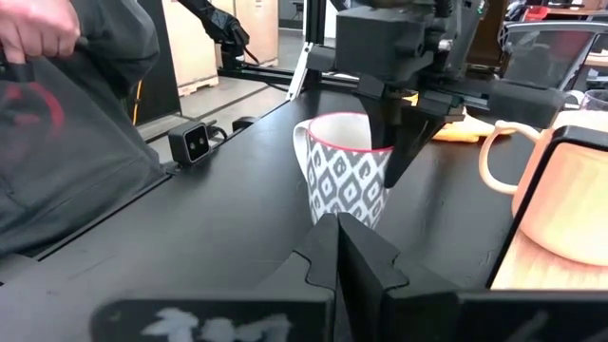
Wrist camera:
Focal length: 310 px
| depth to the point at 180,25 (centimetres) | 292.5 |
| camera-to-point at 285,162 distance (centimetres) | 43.4 |
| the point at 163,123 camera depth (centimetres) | 255.7 |
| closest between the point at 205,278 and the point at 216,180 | point at 205,278 |
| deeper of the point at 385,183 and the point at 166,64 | point at 166,64 |
